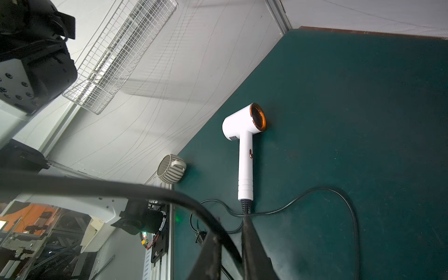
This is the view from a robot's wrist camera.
**Question:** Distance, please: fingertips to the white hair dryer. In centimeters, please.
**Answer:** 33.6 centimeters

